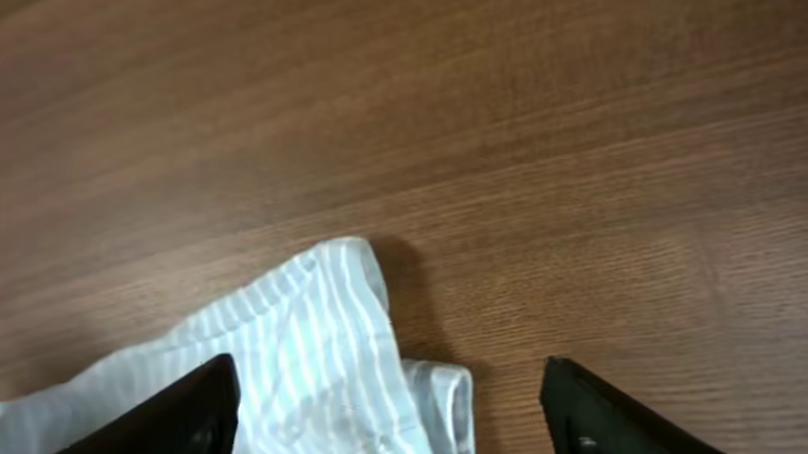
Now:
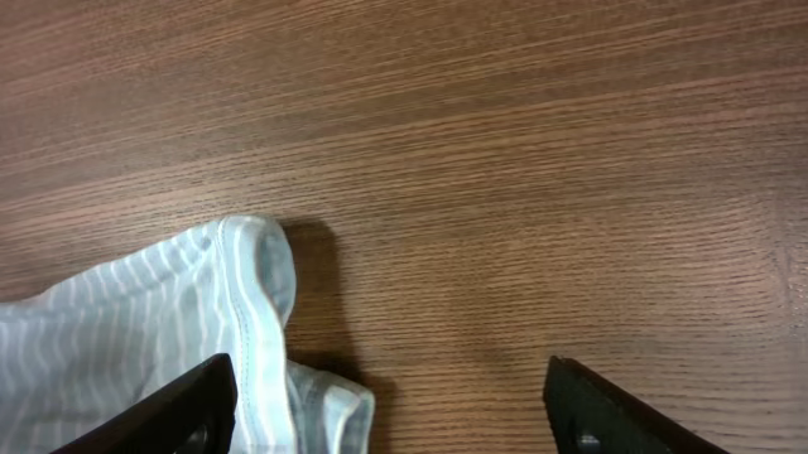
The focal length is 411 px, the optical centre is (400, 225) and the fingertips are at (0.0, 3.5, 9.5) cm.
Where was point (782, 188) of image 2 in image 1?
[701, 219]
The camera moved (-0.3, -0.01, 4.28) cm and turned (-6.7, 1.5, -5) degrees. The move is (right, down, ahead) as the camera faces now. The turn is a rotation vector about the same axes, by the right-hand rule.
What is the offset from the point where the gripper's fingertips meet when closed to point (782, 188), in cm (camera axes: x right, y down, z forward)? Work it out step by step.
Match in image 1: (701, 219)
Lens distortion: small
With the camera's turn undone = (701, 219) rotated by (6.7, -1.5, 5) degrees = (688, 197)
Shift in x = 688 - 782 = -94 px
Pixels from centre = 688 - 400 = 288 px
Depth = (focal length * move right - pixels from centre * move ahead) / shift = (411 * (-0.3) - 288 * 4.28) / (-94) = (-123.3 - 1232.64) / (-94) = -1355.94 / (-94) = 14.4 cm
Right of the camera ~ 13.6 cm
Down from the camera ~ -1.3 cm
Offset = (right, down, depth) - fingertips = (13.6, -1.3, 14.4) - (0.0, 3.5, 9.5) = (13.6, -4.8, 4.9) cm
If I closed now, would that point be between the fingertips? no
